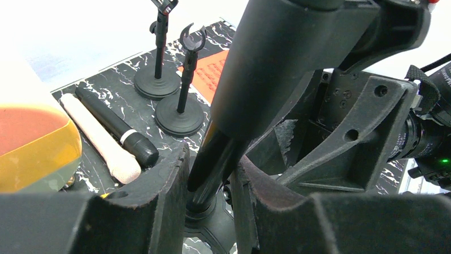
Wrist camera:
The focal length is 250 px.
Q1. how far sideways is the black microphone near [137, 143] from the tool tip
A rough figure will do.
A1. 139 millimetres to the left

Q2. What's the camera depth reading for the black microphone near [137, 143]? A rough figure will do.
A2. approx. 453 millimetres

